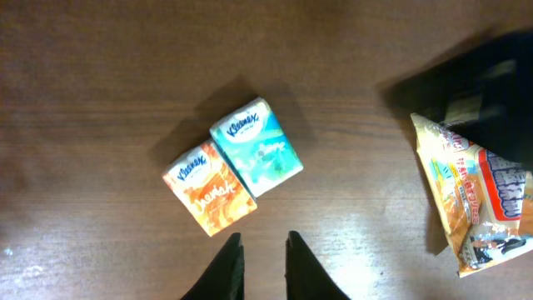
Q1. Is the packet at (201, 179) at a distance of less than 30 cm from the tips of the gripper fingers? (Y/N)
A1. Y

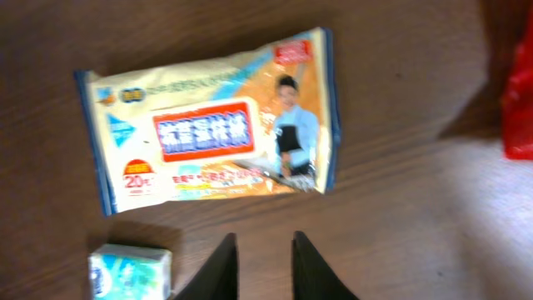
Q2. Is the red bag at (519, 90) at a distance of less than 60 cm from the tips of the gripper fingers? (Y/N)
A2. Y

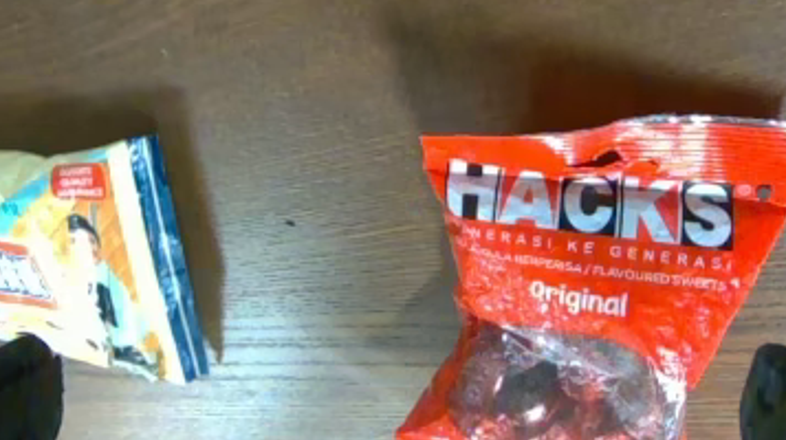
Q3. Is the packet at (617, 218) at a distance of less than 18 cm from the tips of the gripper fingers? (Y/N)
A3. Y

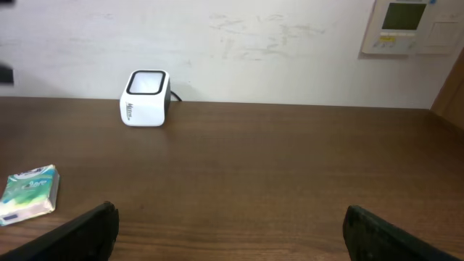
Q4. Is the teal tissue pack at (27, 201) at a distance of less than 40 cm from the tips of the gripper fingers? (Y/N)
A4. Y

